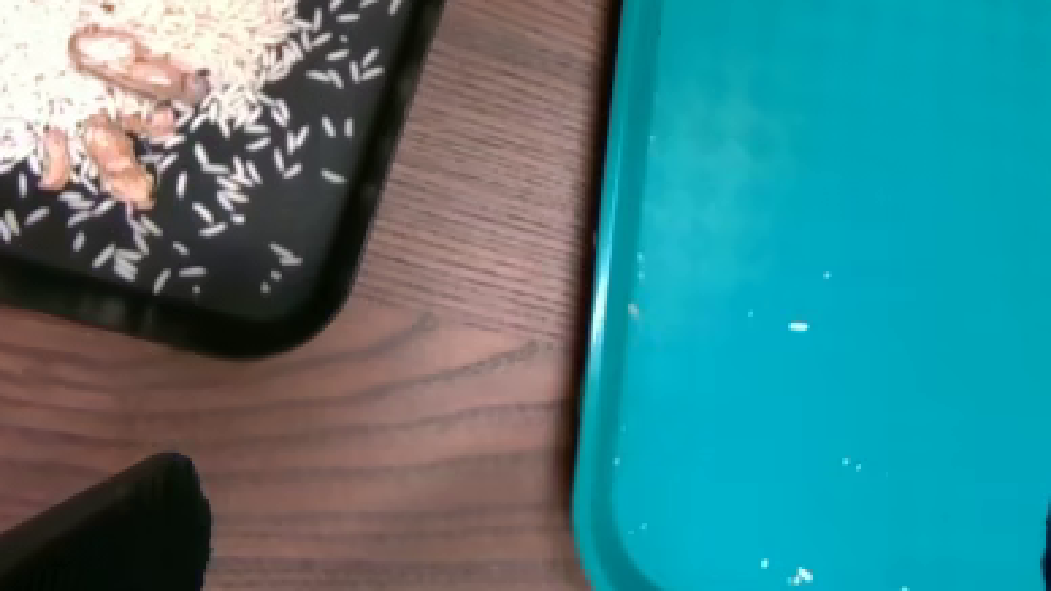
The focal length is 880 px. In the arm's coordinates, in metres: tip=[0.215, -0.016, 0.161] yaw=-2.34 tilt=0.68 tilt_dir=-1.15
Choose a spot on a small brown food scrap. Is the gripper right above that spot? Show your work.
Small brown food scrap: pixel (106, 52)
Where the gripper would land: (454, 396)
Error right in the picture ≈ -0.098 m
Error up in the picture ≈ 0.091 m
Picture right, in the arm's axes = (cos(yaw), sin(yaw)) = (cos(-2.34), sin(-2.34)) = (-0.696, -0.718)
Picture up, in the arm's axes = (-sin(yaw), cos(yaw)) = (0.718, -0.696)
Move = error right × picture right + error up × picture up = -0.098 × (-0.696, -0.718) + 0.091 × (0.718, -0.696) = (0.134, 0.007) m
New position = tip + move = (0.215, -0.016) + (0.134, 0.007) = (0.349, -0.009) m
Distance to move = √(0.134² + 0.007²) = 0.134 m
Lined up (within 0.02 m)? 0.134 ≥ 0.02, so no
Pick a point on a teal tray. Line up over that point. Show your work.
Teal tray: pixel (968, 220)
Where the gripper would land: (454, 396)
Error right in the picture ≈ 0.178 m
Error up in the picture ≈ 0.061 m
Picture right, in the arm's axes = (cos(yaw), sin(yaw)) = (cos(-2.34), sin(-2.34)) = (-0.696, -0.718)
Picture up, in the arm's axes = (-sin(yaw), cos(yaw)) = (0.718, -0.696)
Move = error right × picture right + error up × picture up = 0.178 × (-0.696, -0.718) + 0.061 × (0.718, -0.696) = (-0.080, -0.170) m
New position = tip + move = (0.215, -0.016) + (-0.080, -0.170) = (0.135, -0.186) m
Distance to move = √((-0.080)² + (-0.170)²) = 0.188 m
Lined up before moving (within 0.02 m)? 0.188 ≥ 0.02, so no
